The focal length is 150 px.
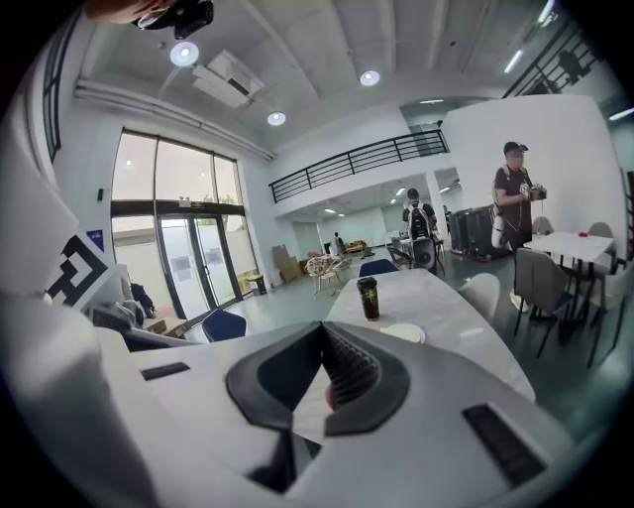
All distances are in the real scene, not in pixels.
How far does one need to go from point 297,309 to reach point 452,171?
17.625 feet

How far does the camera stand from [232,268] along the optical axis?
3.691 metres

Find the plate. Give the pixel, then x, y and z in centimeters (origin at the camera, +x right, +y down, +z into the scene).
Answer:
[403,332], at (30.0, 30.0, 47.1)

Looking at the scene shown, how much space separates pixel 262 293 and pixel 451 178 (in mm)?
6808

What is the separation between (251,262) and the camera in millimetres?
4396

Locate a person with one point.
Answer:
(515, 204)

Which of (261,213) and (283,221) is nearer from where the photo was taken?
(261,213)

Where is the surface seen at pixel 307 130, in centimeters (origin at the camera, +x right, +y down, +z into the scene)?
(-48.5, -410.2, 429.1)

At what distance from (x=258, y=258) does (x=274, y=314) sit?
7.522 feet

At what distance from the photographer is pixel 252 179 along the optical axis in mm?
4466

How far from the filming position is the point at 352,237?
6.811 meters

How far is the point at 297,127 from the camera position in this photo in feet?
14.172

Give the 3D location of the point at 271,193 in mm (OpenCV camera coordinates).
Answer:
(-1863, -2132, 5251)

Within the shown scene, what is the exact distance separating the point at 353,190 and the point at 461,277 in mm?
3452

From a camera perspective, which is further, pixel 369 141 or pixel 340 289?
pixel 369 141

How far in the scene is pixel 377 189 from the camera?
4376 millimetres

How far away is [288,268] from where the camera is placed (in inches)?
203.68

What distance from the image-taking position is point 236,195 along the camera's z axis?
166.40 inches

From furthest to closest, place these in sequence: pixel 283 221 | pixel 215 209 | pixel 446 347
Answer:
1. pixel 283 221
2. pixel 215 209
3. pixel 446 347
